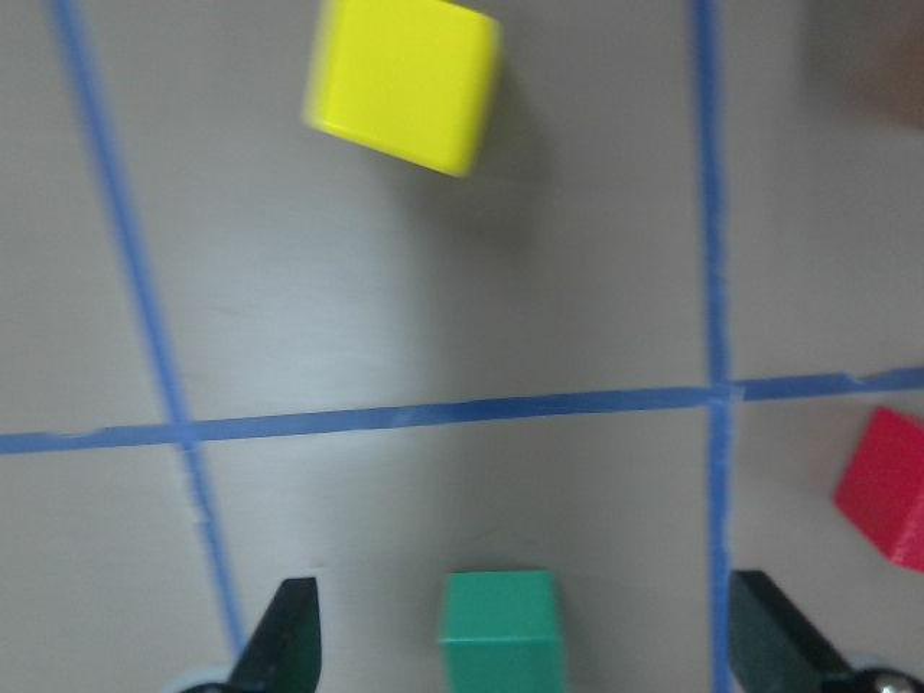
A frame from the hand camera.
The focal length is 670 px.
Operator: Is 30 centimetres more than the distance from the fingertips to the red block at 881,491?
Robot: Yes
